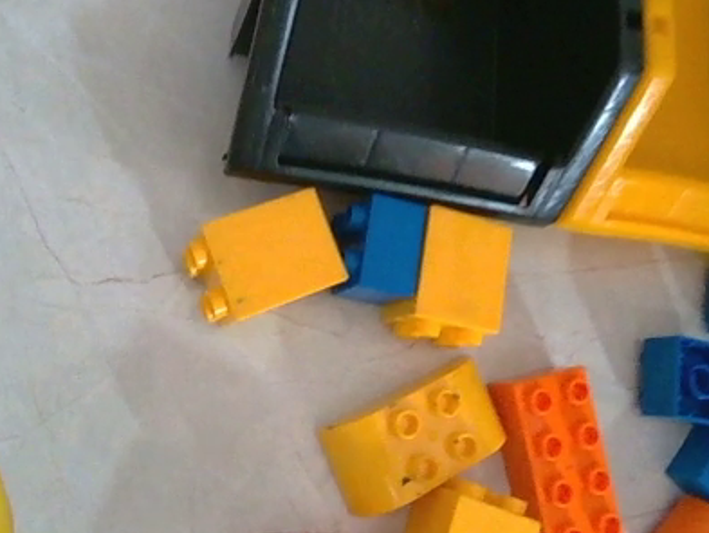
- If this camera image were flipped horizontally twice, which side of the blue brick at (x=688, y=376) would the orange brick at (x=552, y=452) be on: left or right?
= left
- Which of the blue brick at (x=688, y=376) or the yellow brick at (x=399, y=448) could be slid right, as the camera sees it, without getting any closer to the other?
= the blue brick
- Coming at the yellow brick at (x=399, y=448) from the side opposite the orange brick at (x=552, y=452): is that the right or left in the camera image?
= left
